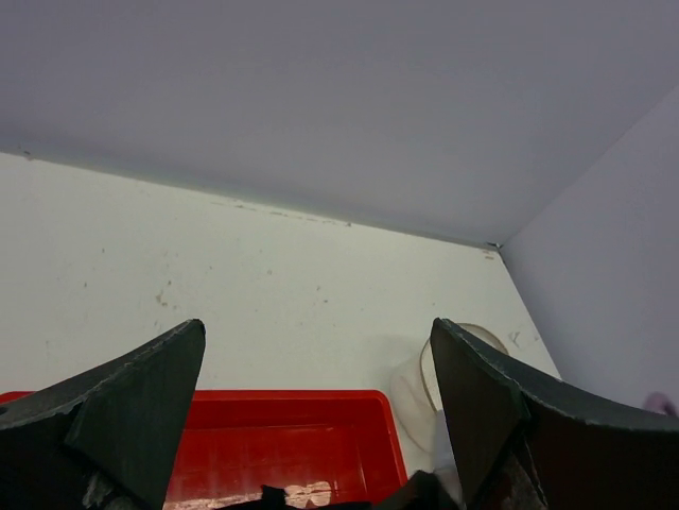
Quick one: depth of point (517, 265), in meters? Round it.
1.09
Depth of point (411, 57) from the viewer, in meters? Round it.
0.66
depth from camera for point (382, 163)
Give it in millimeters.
825
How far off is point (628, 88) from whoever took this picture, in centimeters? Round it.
79
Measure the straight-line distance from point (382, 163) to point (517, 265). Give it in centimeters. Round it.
51
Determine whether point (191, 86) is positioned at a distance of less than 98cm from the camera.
Yes.
